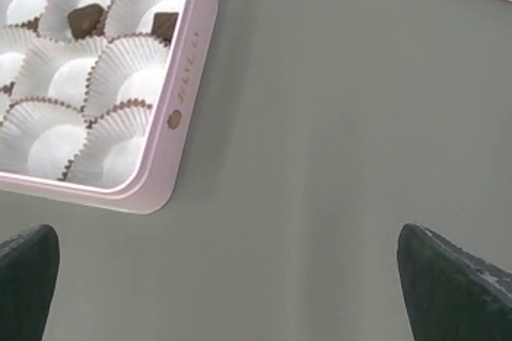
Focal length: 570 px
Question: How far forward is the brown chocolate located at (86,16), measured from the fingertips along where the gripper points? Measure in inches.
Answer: 10.9

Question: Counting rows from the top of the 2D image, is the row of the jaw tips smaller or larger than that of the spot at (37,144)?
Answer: larger

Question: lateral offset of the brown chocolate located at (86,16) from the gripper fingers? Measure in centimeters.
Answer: left: 11.1

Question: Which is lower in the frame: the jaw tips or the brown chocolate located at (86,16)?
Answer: the jaw tips

